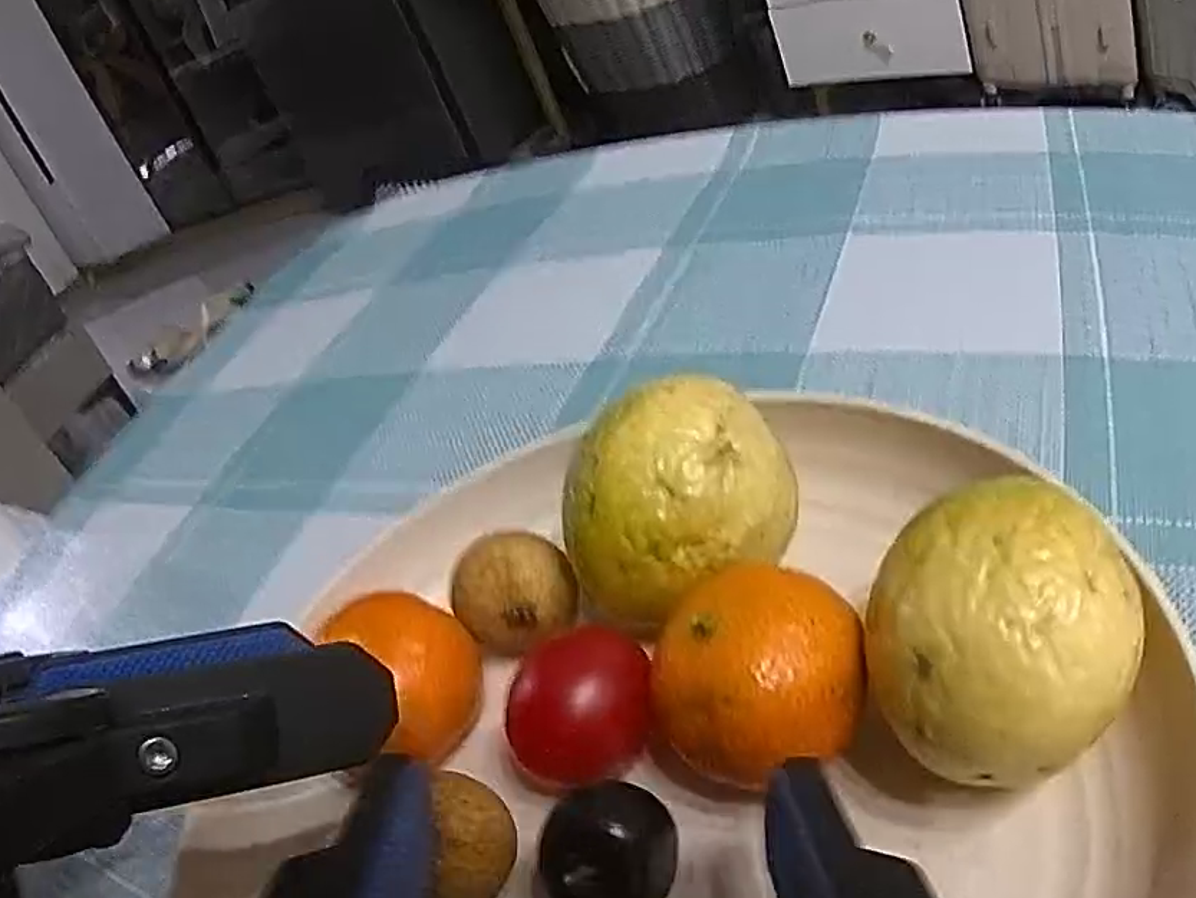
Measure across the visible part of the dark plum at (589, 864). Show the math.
Physical size ~ 2.4 cm
Endpoints: (534, 864), (678, 864)
Apparent size = 678 - 534 = 144 px
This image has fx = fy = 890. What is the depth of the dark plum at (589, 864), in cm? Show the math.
Depth = focal length * physical size / apparent size = 890 * 2.4 / 144 = 14.8 cm
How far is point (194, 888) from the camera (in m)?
0.172
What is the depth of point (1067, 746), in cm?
12.3
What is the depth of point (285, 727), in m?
0.124
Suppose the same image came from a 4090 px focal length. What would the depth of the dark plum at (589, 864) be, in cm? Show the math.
Depth = focal length * physical size / apparent size = 4090 * 2.4 / 144 = 68.2 cm
